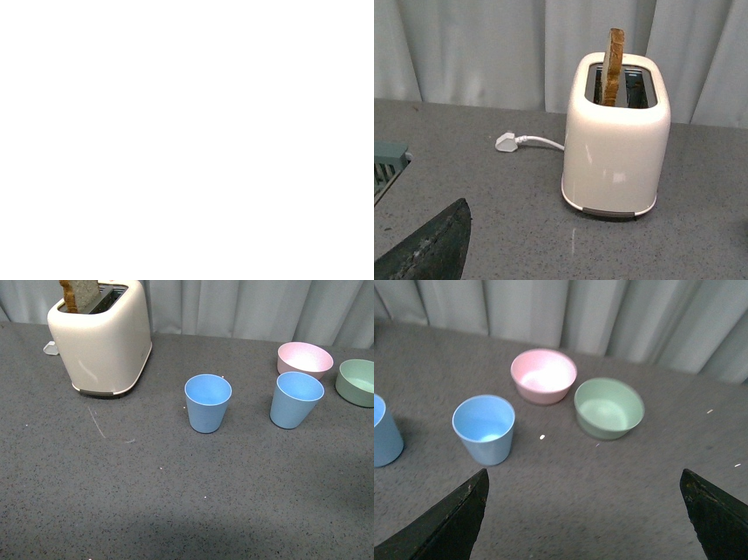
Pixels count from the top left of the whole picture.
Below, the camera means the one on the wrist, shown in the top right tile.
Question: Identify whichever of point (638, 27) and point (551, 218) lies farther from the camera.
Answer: Point (638, 27).

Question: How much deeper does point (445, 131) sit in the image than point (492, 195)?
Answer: ~15.3 centimeters.

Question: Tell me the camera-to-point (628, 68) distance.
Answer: ~51.7 centimeters.

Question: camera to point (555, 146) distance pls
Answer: ~61.0 centimeters.

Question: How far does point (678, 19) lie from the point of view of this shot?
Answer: ~59.1 centimeters.

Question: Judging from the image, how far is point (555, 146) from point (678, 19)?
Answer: ~30.4 centimeters.

